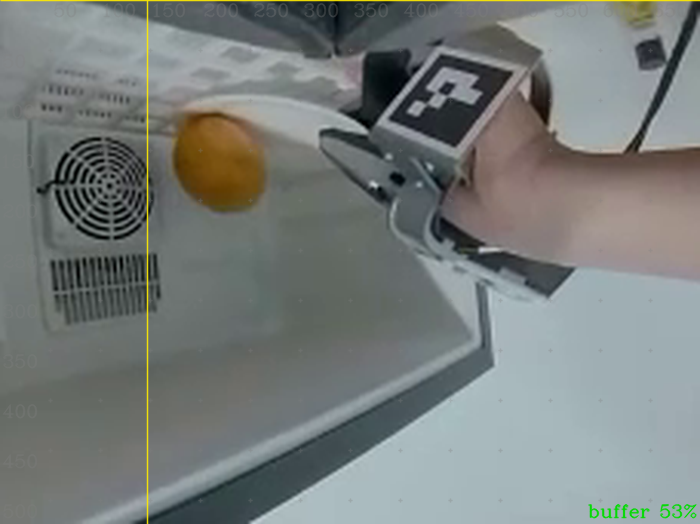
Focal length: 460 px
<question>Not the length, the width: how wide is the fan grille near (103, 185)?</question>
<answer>7.9cm</answer>
